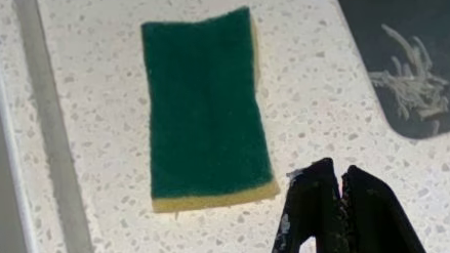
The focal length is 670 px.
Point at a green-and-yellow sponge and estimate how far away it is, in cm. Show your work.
Location: (207, 108)
Endpoints: (149, 120), (257, 103)
Span in the image = √((257 − 149)² + (120 − 103)²) = 109 px
Real span ≈ 5.4 cm
Depth = focal length × real span / span in the image = 670 × 5.4 / 109 = 33.2 cm
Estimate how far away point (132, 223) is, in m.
0.318
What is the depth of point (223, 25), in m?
0.347
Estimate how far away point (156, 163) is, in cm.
32.3
